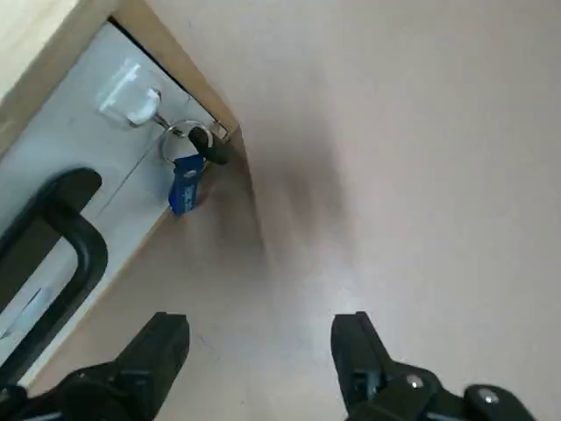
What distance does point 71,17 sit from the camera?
3.73 inches

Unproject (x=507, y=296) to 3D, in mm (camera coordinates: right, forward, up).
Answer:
(195, 292, -72)

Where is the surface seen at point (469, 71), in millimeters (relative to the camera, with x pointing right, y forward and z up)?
(159, 287, 122)

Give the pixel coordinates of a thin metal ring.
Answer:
[166,144]

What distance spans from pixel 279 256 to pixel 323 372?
112 mm

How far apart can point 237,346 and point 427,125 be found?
25.7 cm

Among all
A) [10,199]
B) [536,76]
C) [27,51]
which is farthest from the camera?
[536,76]

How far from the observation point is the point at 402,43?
0.950 ft

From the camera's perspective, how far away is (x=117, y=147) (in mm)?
156

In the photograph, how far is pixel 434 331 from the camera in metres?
0.297

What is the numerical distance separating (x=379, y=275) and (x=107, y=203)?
0.727ft

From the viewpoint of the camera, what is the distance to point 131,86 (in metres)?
0.132

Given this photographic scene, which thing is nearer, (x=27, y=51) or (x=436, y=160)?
(x=27, y=51)

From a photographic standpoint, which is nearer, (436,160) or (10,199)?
(10,199)

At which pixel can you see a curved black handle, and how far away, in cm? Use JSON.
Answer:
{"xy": [86, 249], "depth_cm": 14.1}

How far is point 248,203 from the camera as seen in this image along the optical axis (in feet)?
0.988

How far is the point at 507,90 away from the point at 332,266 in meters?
0.211

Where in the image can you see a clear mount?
(140, 103)

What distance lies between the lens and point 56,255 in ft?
0.584

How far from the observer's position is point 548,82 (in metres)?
0.284
